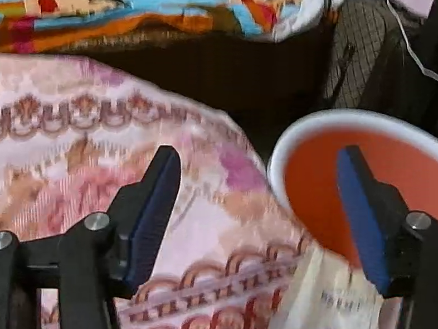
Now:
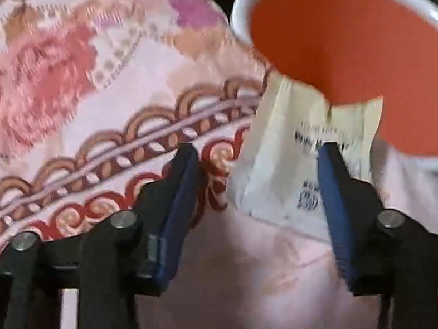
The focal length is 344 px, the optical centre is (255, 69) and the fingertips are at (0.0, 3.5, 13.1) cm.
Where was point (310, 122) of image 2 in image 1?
[334, 285]
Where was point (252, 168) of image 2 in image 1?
[286, 320]
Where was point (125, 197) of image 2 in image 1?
out of view
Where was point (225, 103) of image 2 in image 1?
[267, 265]
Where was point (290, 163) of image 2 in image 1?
[315, 316]
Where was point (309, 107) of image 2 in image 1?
[335, 273]
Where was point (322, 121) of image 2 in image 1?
[344, 285]
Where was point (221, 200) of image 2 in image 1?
out of view
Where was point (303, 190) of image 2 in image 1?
out of view
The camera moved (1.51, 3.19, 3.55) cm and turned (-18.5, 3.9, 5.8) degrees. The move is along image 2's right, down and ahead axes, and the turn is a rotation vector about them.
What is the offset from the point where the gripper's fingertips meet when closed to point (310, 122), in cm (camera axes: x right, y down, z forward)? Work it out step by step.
Same point in image 1: (334, 285)
Lens distortion: too large to triangulate
Depth by eye ~ 14.5 cm
Right of the camera = (x - centre x) * depth / focal length = (310 - 255) * 14.5 / 344 = 2.3 cm
Down from the camera = (y - centre y) * depth / focal length = (122 - 69) * 14.5 / 344 = 2.2 cm
Offset = (right, down, depth) - fingertips = (2.3, 2.2, 14.5) - (0.0, 3.5, 13.1) = (2.3, -1.3, 1.4) cm
Between the fingers? no
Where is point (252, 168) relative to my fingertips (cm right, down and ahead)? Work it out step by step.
Same point in image 1: (286, 320)
Lens distortion: too large to triangulate
Depth by eye ~ 12.8 cm
Right of the camera = (x - centre x) * depth / focal length = (252 - 255) * 12.8 / 344 = -0.1 cm
Down from the camera = (y - centre y) * depth / focal length = (168 - 69) * 12.8 / 344 = 3.7 cm
Offset = (right, down, depth) - fingertips = (-0.1, 3.7, 12.8) - (0.0, 3.5, 13.1) = (-0.1, 0.2, -0.3) cm
Between the fingers? yes
